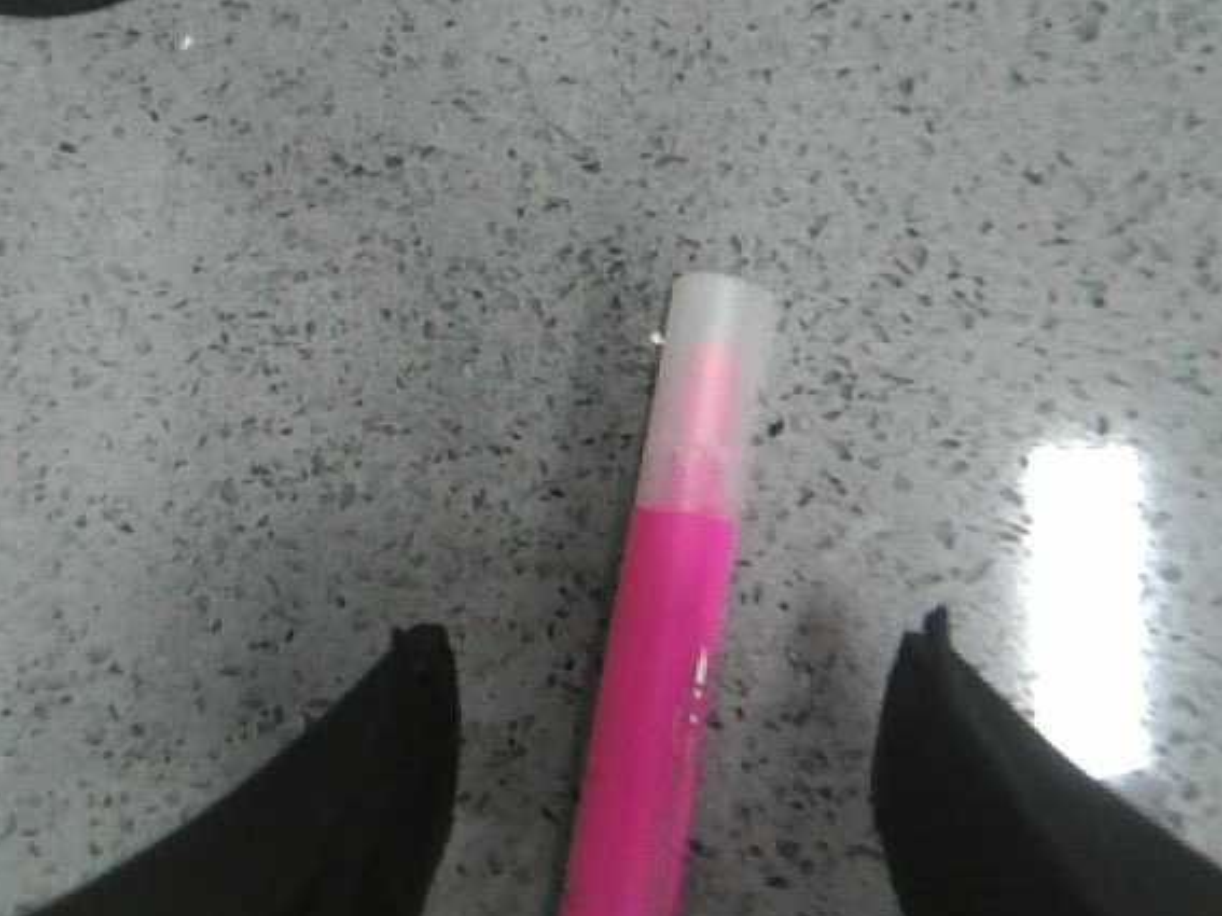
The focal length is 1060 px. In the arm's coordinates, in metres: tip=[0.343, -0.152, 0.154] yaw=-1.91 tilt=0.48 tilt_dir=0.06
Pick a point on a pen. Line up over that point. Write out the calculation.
Pen: at (677, 576)
Where the gripper would land: (708, 662)
Gap right in the picture ≈ -0.004 m
Gap up in the picture ≈ 0.012 m
Picture right, in the arm's axes = (cos(yaw), sin(yaw)) = (cos(-1.91), sin(-1.91)) = (-0.333, -0.943)
Picture up, in the arm's axes = (-sin(yaw), cos(yaw)) = (0.943, -0.333)
Move = gap right * picture right + gap up * picture up = -0.004 * (-0.333, -0.943) + 0.012 * (0.943, -0.333) = (0.013, 0.000) m
New position = tip + move = (0.343, -0.152) + (0.013, 0.000) = (0.356, -0.152) m
Length of the move = sqrt(0.013^2 + 0.000^2) = 0.013 m
Lined up already (within 0.02 m)? 0.013 < 0.02, so yes
